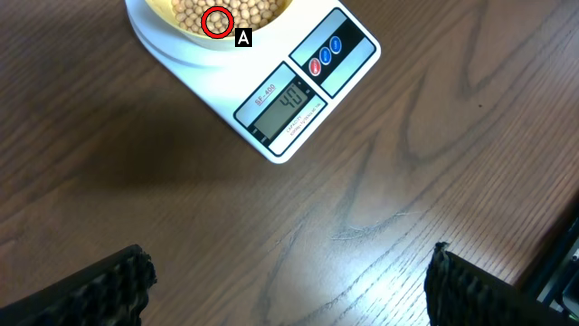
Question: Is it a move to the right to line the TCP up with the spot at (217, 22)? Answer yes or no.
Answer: no

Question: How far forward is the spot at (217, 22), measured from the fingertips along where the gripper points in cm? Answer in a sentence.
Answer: Counting only the direction the gripper points, the spot at (217, 22) is ahead of the jaw tips by 18.0 cm.

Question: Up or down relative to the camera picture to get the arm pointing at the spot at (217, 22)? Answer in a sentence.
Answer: For the jaws to point directly at the spot at (217, 22), the camera frame direction is up.

